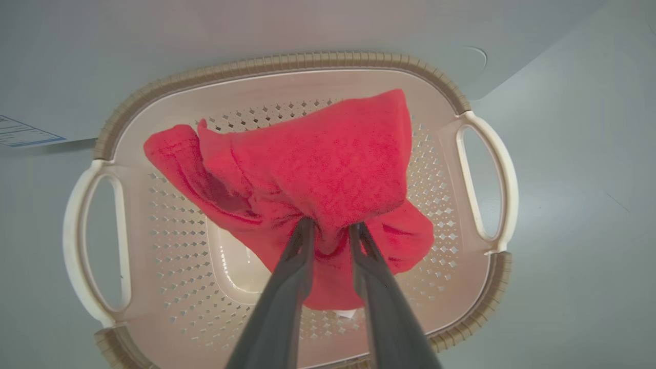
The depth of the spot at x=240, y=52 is 20 cm.
